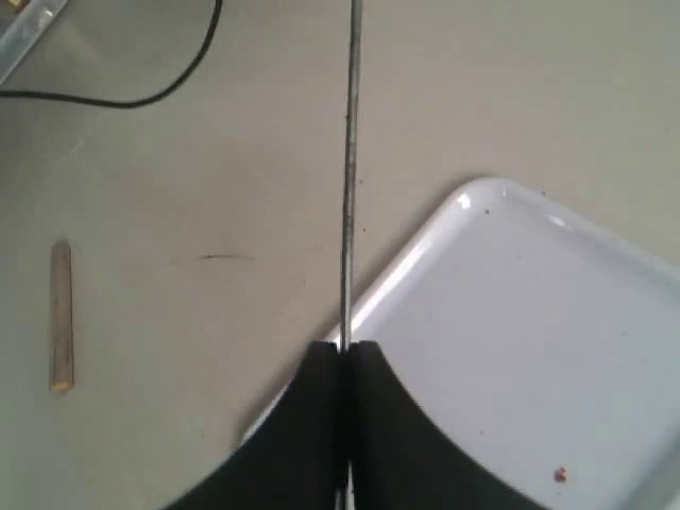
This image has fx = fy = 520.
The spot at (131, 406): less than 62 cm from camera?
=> Yes.
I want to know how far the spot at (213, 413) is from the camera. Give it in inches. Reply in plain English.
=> In camera coordinates, the spot at (213, 413) has a depth of 14.9 in.
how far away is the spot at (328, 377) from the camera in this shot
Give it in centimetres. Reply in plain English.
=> Seen from the camera, the spot at (328, 377) lies at a depth of 9.7 cm.
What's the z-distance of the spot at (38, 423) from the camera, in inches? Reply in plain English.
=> The spot at (38, 423) sits 18.5 in from the camera.
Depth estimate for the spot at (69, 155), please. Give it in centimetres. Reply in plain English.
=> The spot at (69, 155) sits 68.4 cm from the camera.
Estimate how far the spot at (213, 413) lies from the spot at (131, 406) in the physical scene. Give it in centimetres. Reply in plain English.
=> The segment joining the spot at (131, 406) and the spot at (213, 413) has a length of 8.9 cm.
